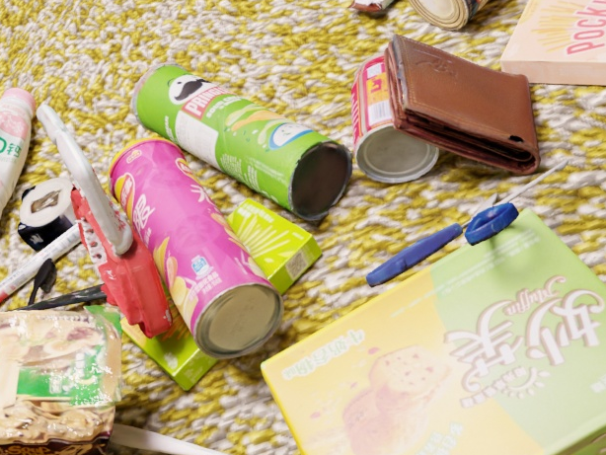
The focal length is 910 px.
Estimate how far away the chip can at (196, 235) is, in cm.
70.9
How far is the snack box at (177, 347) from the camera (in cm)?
73.1
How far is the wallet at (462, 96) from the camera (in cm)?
69.5
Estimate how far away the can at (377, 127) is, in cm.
73.8
